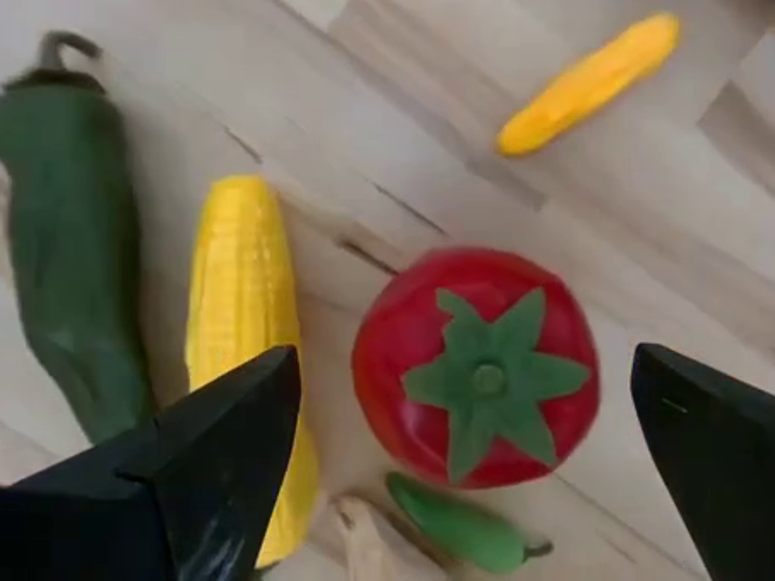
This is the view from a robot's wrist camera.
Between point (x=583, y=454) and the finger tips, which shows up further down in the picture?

point (x=583, y=454)

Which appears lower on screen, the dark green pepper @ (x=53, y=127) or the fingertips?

the fingertips

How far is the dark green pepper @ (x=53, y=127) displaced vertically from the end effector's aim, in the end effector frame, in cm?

4.1 up

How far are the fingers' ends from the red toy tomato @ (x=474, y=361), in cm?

2.2

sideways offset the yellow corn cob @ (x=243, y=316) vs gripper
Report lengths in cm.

6.1 left

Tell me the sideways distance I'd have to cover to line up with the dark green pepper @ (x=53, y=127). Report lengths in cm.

11.3 left

